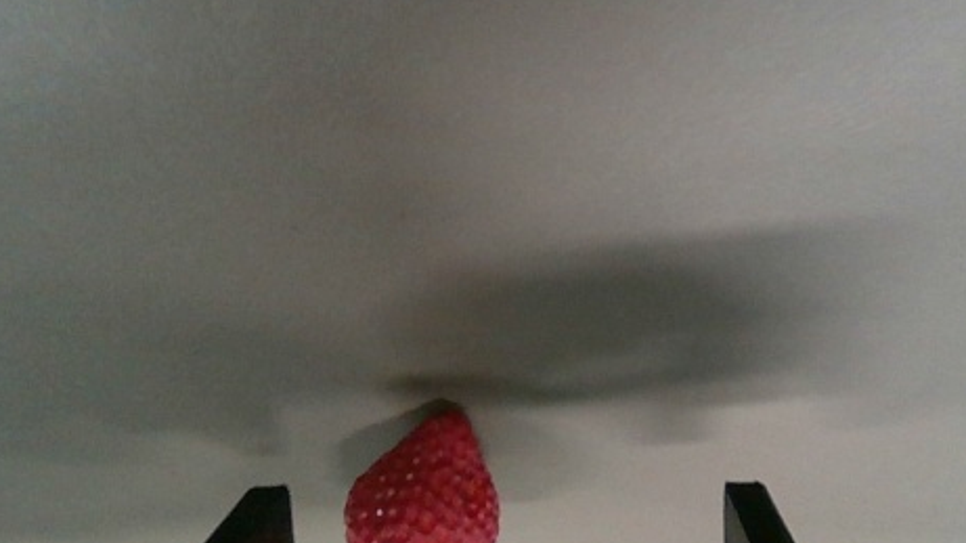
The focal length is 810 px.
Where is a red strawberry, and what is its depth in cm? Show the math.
Position in the image: (420, 510)
Edge pixels: (346, 536), (491, 482)
Size in pixels = √((491 − 346)² + (536 − 482)²) = 155 px
Physical size ≈ 3.0 cm
Distance from the camera = focal length × physical size ÷ size in pixels = 810 × 3.0 ÷ 155 = 15.7 cm
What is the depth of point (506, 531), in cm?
19.8
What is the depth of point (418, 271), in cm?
14.7
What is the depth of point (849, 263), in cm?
14.8
